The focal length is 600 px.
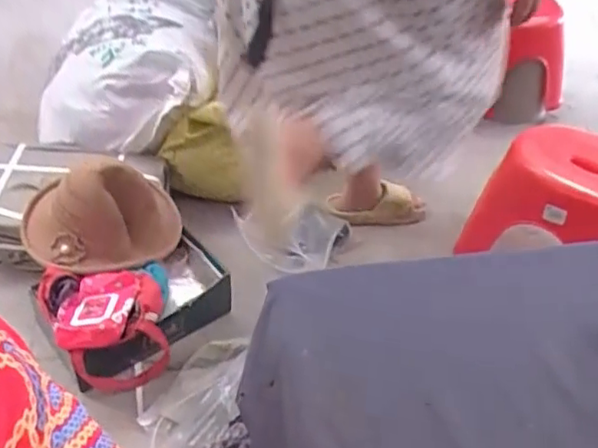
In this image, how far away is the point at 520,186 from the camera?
1158 mm

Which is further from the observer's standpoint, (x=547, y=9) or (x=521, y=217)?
(x=547, y=9)

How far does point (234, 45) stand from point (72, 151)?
1.669ft

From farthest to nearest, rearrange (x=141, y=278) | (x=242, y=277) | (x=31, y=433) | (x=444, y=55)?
(x=242, y=277) > (x=141, y=278) > (x=444, y=55) > (x=31, y=433)

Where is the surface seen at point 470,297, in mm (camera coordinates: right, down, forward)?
(156, 67, 549)

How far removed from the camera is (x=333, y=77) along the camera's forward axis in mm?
911

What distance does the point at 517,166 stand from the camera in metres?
1.142

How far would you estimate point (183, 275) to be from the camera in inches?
44.76

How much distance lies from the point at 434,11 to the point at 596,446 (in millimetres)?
603

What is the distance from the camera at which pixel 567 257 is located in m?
0.611

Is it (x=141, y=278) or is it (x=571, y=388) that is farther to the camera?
(x=141, y=278)

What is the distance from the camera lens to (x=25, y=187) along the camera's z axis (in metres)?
1.168

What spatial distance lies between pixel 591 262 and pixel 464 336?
19.0cm

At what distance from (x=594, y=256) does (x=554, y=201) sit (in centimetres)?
54.8

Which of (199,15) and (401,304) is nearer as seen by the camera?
(401,304)

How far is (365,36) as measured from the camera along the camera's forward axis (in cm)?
82.5

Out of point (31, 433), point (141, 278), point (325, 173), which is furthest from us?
point (325, 173)

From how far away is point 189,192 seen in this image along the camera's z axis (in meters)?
1.345

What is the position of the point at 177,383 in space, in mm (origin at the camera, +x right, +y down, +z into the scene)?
(-200, 264, 994)

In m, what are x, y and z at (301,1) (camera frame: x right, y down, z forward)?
(0.003, -0.298, 0.805)

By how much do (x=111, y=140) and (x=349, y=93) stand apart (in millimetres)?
612

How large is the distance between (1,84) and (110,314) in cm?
108.0

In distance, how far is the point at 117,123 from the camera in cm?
125.1
